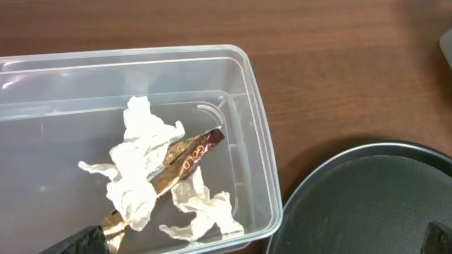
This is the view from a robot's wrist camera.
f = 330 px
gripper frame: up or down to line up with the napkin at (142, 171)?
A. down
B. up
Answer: A.
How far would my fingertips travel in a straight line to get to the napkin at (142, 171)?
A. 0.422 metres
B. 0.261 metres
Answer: B.
